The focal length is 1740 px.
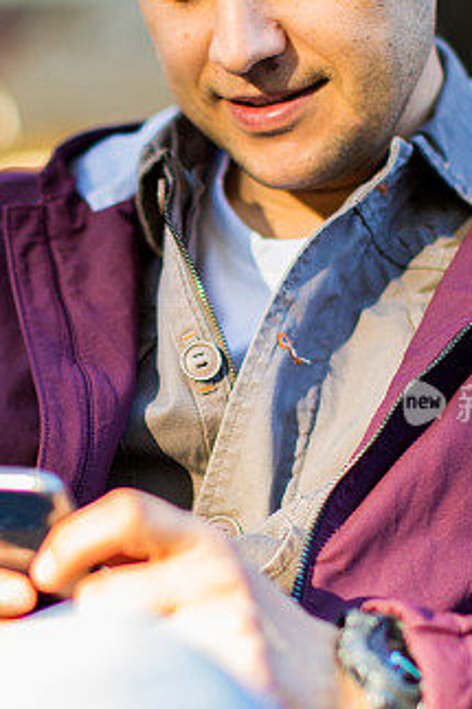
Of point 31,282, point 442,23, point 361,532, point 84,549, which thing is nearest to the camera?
point 84,549

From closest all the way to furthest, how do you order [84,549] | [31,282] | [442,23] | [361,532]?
1. [84,549]
2. [361,532]
3. [31,282]
4. [442,23]

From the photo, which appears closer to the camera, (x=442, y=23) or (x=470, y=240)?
(x=470, y=240)

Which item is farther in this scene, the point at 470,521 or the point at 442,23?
the point at 442,23

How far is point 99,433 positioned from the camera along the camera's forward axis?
7.60 ft

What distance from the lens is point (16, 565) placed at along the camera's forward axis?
5.77ft

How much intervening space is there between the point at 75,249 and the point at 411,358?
0.60m

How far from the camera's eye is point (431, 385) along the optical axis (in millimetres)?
2203

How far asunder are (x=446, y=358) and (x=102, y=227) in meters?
0.62

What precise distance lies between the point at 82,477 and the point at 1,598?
1.80 feet

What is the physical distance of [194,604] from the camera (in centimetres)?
169

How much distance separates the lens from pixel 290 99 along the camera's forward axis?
2.40 meters

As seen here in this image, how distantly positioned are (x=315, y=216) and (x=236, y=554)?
39.8 inches

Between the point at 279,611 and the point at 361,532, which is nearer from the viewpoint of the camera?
the point at 279,611

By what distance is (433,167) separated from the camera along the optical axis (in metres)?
2.45

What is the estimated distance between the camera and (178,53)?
2437 mm

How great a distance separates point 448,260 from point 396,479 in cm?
43

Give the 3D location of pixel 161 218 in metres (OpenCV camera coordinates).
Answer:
(-0.11, -0.20, 2.58)

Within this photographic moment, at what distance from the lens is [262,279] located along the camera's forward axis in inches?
102

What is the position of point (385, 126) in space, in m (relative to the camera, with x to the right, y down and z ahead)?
(0.21, -0.32, 2.46)

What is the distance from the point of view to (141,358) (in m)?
2.49

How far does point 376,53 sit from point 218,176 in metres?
0.41

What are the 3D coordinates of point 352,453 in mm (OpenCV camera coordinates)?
(148, 126, 2218)
